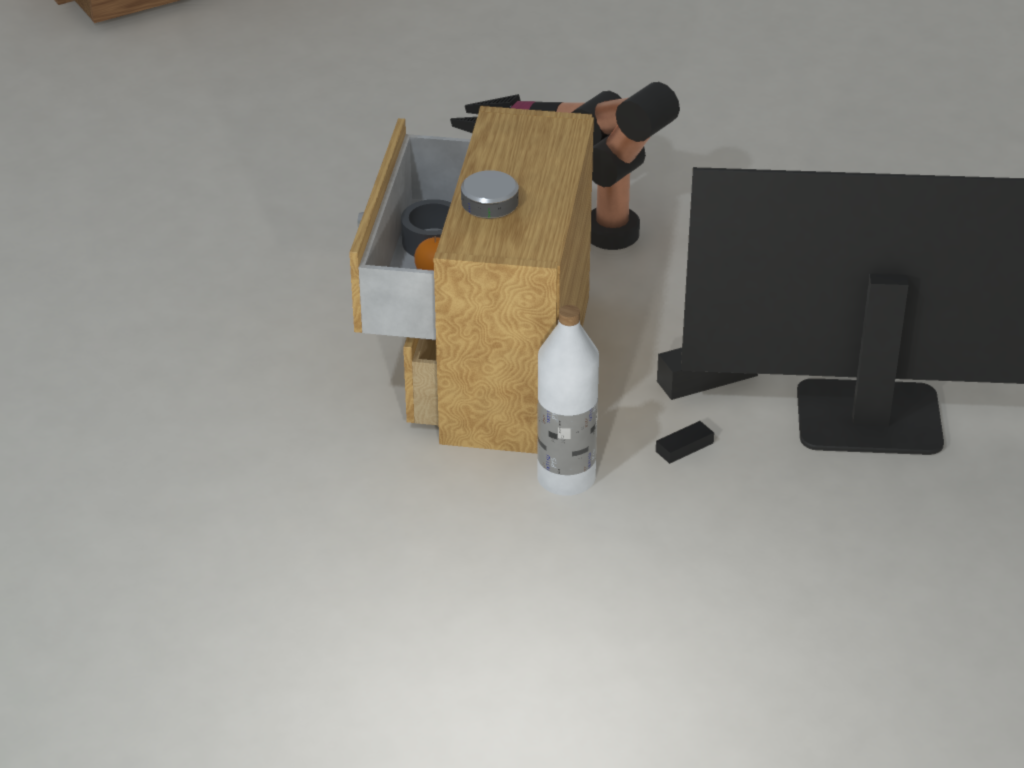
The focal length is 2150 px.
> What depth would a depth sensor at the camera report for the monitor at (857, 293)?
roughly 3.20 m
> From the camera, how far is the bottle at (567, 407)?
roughly 3.10 m
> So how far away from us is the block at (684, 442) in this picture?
roughly 3.27 m
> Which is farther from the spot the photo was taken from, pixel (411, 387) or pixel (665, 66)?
pixel (665, 66)
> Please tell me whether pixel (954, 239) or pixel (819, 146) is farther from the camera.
pixel (819, 146)
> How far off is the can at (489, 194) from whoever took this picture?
roughly 3.15 m
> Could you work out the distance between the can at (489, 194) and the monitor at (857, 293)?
roughly 0.57 m
